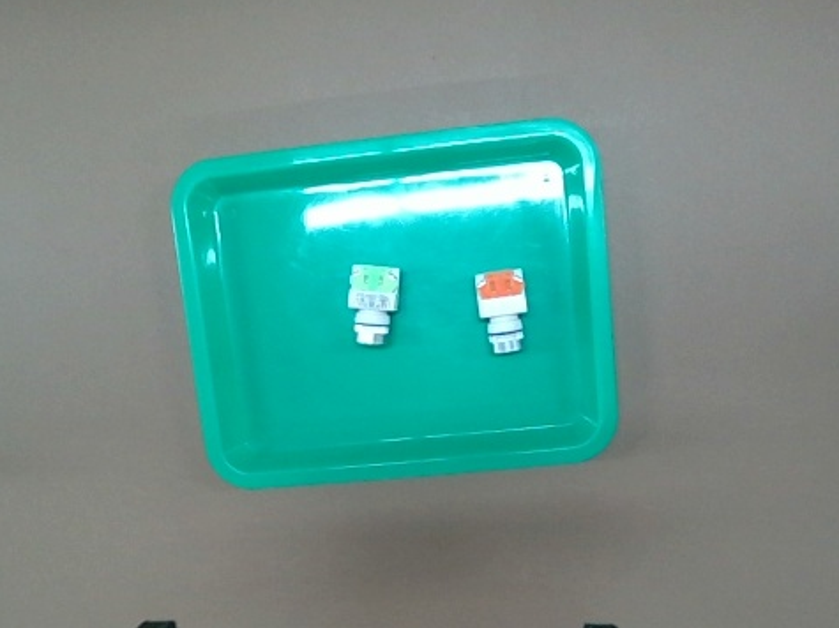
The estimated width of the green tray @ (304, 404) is 33 cm.
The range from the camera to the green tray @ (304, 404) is 57 cm.
